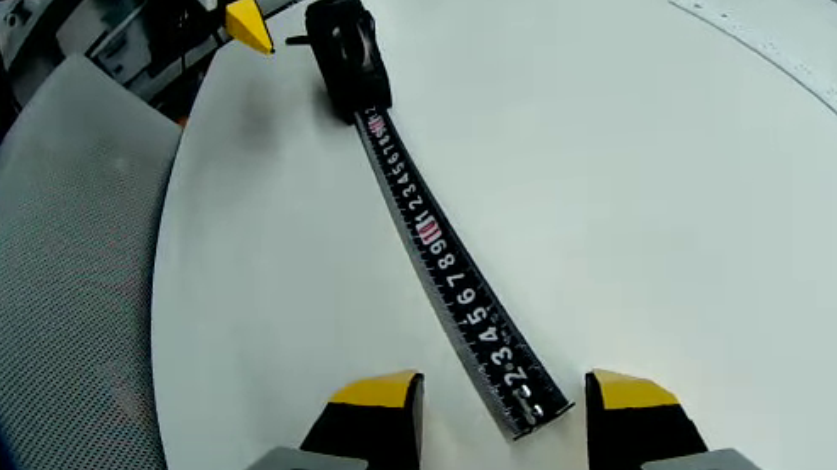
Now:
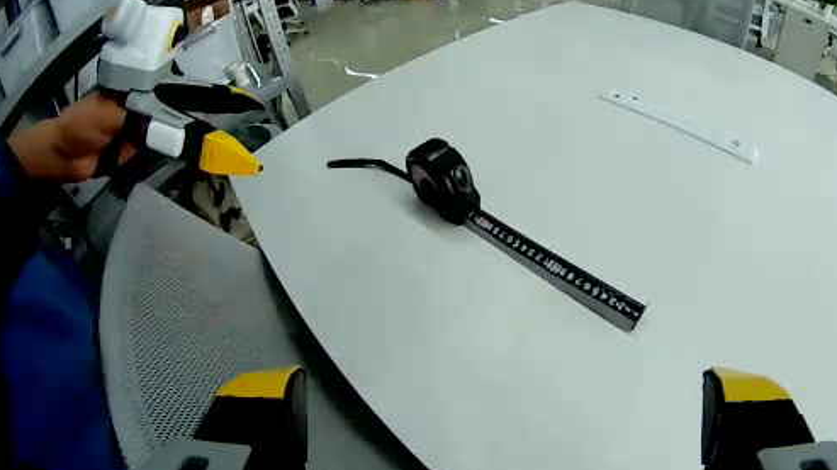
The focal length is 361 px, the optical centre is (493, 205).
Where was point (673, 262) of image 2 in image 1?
[703, 299]
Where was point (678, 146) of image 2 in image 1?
[777, 90]
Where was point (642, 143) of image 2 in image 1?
[718, 66]
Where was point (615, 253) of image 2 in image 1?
[579, 237]
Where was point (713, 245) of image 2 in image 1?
[800, 287]
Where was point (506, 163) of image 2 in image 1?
[477, 47]
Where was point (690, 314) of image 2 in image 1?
hidden
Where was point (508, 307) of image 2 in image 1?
[322, 273]
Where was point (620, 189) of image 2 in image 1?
[651, 119]
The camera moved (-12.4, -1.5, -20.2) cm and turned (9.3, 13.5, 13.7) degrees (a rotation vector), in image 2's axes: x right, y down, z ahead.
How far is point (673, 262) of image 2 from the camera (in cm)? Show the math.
Match in image 1: (703, 299)
Lens distortion: too large to triangulate
Depth by eye: about 35.6 cm
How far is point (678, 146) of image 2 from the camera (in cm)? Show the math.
Match in image 1: (777, 90)
Lens distortion: too large to triangulate
Depth by eye: about 49.2 cm
